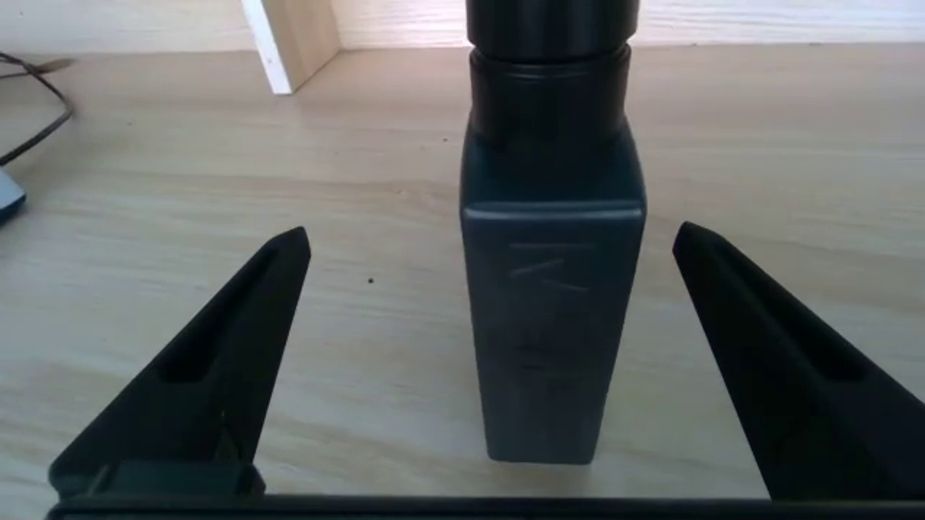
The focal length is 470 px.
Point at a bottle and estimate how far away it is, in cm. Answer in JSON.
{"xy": [551, 302], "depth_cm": 9.3}
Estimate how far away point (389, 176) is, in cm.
27.4
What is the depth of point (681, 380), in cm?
16.4
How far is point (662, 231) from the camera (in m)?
0.22
